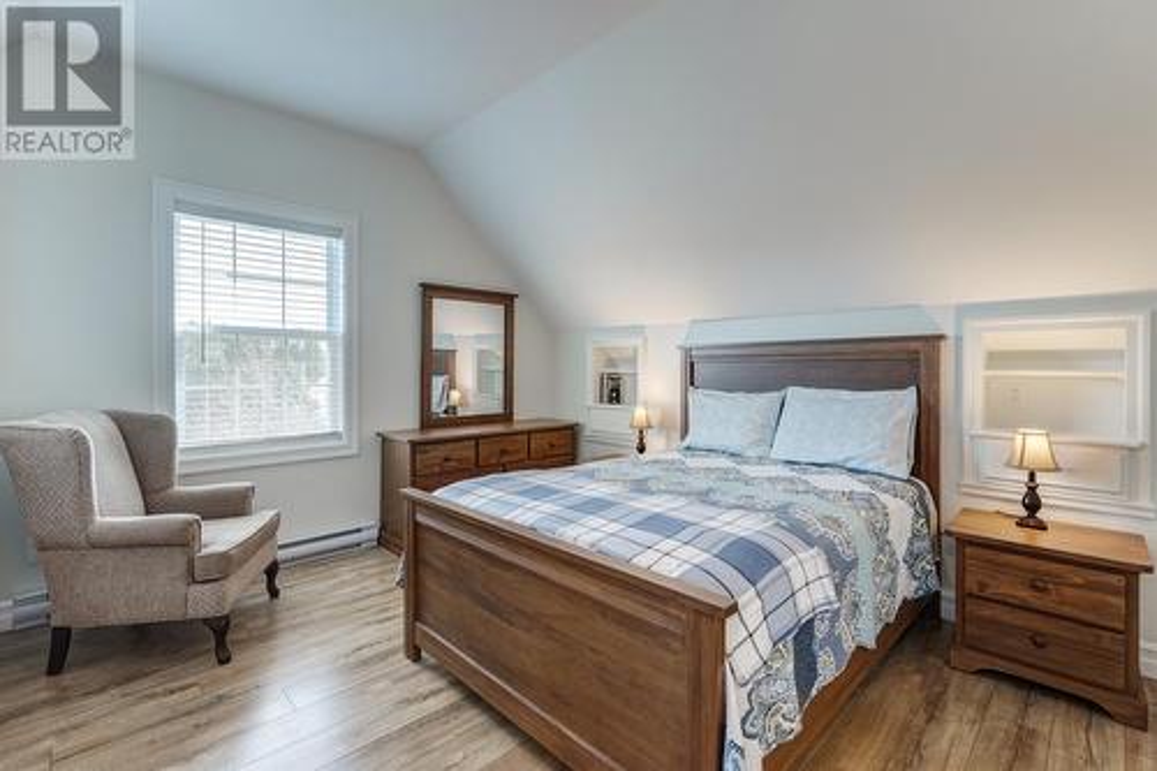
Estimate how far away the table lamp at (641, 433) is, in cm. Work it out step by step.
Opposite edges: (640, 405), (642, 454)
True size ~ 35.8 cm
Size in pixels = sqrt((642 - 640)**2 + (454 - 405)**2) = 49 px
Focal length ~ 570 px
Depth = focal length * true size / size in pixels = 570 * 35.8 / 49 = 416.4 cm
